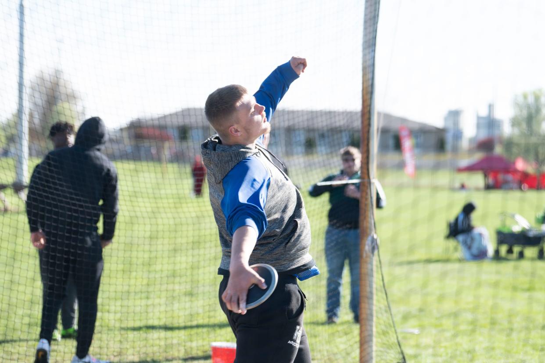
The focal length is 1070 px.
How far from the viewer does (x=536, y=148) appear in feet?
59.7

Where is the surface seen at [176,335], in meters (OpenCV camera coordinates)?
(-0.83, 1.33, 9.26)

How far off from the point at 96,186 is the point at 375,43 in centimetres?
244

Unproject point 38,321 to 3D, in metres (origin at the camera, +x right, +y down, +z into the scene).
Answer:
(-2.20, 1.31, 10.06)

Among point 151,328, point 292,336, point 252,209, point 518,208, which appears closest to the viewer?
point 252,209

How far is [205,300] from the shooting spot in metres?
11.9

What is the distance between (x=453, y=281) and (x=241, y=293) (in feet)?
39.7

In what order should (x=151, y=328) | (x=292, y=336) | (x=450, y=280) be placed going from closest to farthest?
(x=292, y=336)
(x=151, y=328)
(x=450, y=280)

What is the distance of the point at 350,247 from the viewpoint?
10.2m

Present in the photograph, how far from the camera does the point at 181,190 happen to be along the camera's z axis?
41.8 feet

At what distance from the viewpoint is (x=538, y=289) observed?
13.5m

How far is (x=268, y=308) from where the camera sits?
400 centimetres

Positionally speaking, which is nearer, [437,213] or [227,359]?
[227,359]

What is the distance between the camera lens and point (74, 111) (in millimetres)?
8078

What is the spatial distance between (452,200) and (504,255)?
23.8 m

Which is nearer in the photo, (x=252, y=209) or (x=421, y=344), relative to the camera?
(x=252, y=209)

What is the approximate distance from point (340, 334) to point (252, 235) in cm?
631

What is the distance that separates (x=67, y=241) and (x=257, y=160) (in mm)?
3894

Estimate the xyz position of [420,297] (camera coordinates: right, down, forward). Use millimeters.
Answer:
(1761, 1384, 12773)

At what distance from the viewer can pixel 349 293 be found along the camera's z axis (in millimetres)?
12555

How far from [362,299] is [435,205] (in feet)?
109

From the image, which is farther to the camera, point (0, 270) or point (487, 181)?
point (487, 181)

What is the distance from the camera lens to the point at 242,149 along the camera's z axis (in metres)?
3.89
